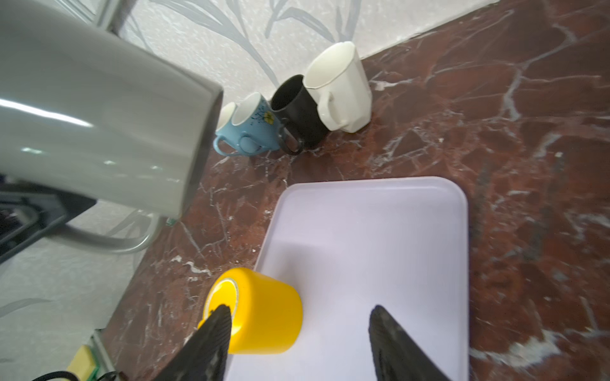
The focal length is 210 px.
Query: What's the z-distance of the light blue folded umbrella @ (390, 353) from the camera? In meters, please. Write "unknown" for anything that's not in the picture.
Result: unknown
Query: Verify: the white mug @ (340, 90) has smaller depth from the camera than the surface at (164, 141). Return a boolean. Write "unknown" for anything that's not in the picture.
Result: False
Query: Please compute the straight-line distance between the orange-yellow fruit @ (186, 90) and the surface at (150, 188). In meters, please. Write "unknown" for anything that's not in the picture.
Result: unknown
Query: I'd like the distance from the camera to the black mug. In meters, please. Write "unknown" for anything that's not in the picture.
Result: 0.371 m.
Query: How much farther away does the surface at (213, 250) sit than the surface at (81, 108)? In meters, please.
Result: 0.371 m.
